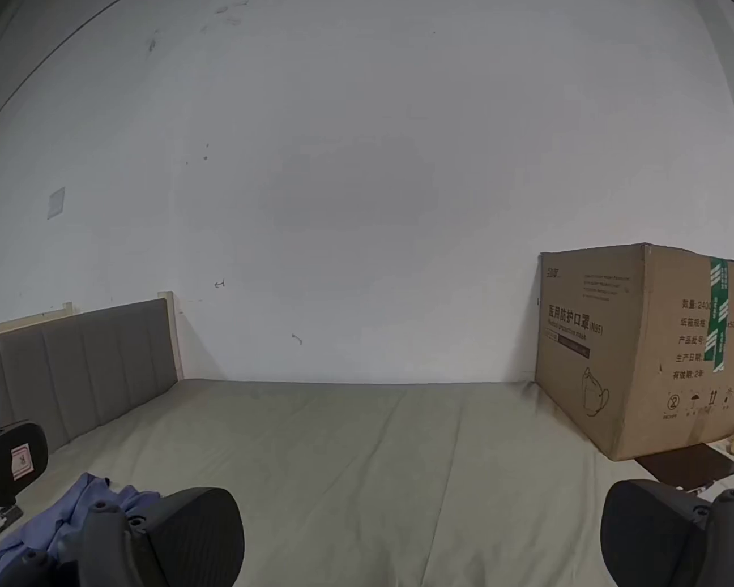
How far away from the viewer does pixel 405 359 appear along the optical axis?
1.168 m

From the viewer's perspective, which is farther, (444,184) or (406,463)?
(444,184)

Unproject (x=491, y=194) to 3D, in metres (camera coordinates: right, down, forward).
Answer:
(0.436, -0.370, 1.081)

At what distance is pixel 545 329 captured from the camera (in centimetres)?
102.5

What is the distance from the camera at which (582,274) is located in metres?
0.756

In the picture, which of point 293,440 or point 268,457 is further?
point 293,440

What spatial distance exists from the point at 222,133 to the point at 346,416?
1232 millimetres

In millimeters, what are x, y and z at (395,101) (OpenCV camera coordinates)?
(83, -741, 1107)

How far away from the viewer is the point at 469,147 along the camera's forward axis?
3.539ft

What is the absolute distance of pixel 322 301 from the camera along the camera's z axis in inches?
47.34

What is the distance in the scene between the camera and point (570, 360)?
806mm

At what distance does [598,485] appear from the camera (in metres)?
0.435

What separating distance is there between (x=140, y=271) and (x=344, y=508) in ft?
4.654

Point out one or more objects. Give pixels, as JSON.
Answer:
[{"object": "shirt", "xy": [67, 519]}, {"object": "dark tablet", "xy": [691, 466]}]

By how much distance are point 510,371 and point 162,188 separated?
5.551 ft

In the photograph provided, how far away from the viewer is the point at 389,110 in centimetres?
111.3

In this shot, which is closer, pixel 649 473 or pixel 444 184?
pixel 649 473

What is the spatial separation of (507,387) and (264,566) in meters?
0.973
